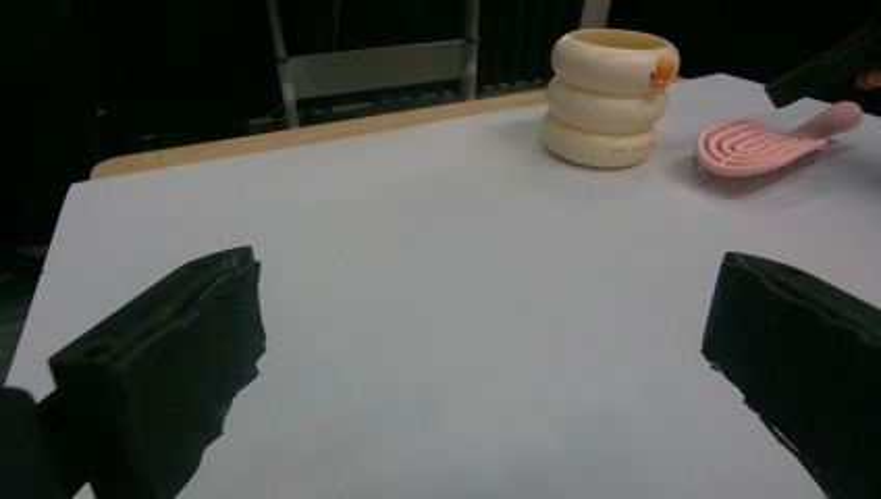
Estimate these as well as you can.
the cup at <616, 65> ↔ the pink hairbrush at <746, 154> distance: 13.0 cm.
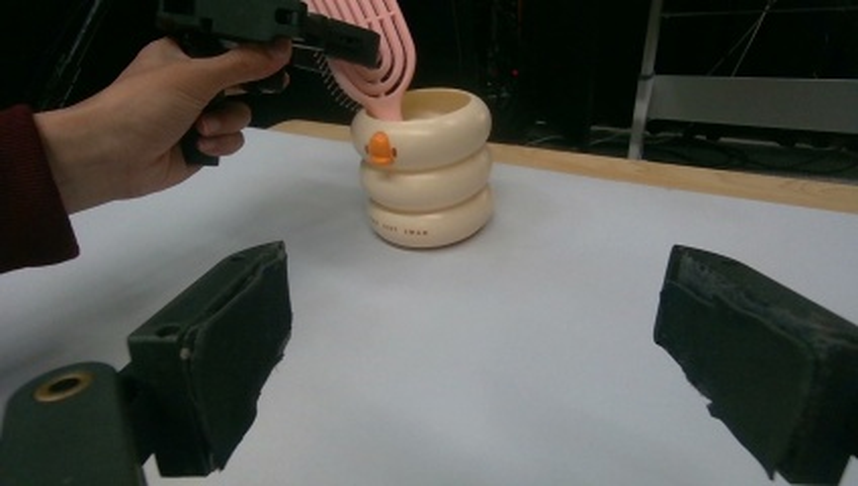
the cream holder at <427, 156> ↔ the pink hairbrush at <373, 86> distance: 6.7 cm.
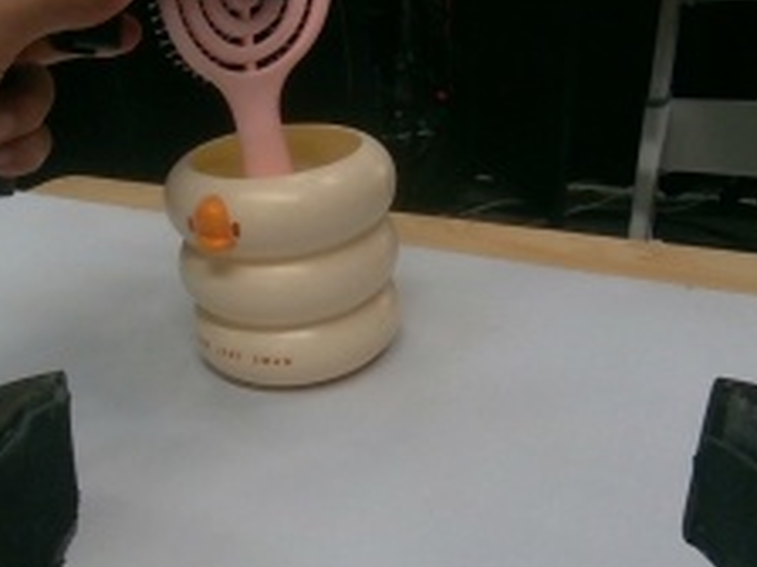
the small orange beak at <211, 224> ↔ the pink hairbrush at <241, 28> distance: 7.7 cm.
